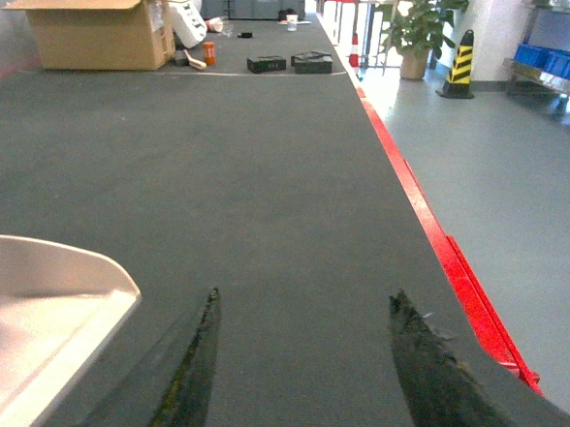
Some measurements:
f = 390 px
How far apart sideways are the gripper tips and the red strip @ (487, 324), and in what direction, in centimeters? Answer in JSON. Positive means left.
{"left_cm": -23.4}
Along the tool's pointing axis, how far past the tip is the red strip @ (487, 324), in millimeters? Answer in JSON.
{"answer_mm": 239}
